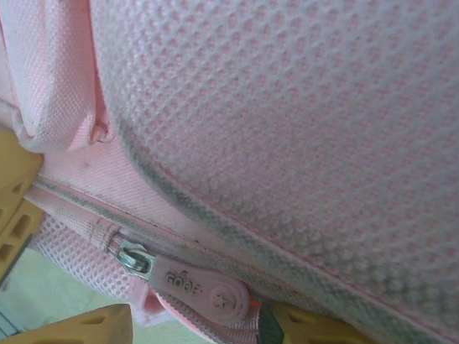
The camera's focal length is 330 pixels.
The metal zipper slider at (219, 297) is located 0.8 centimeters from the end effector's fingertips.
